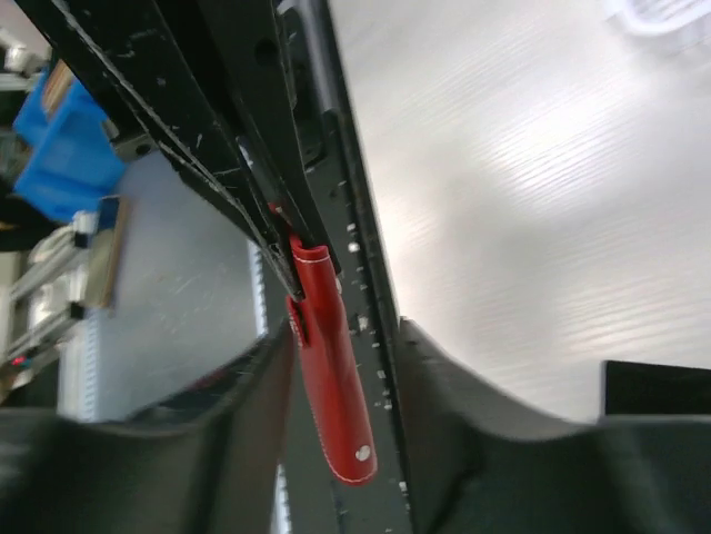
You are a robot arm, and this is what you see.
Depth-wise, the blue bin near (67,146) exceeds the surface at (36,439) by 56.5 cm.
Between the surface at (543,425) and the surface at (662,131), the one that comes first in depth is the surface at (543,425).
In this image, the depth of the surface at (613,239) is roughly 24.8 cm.
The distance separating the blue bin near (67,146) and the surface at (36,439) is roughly 70.3 cm.
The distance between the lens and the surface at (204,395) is 8.3 cm.
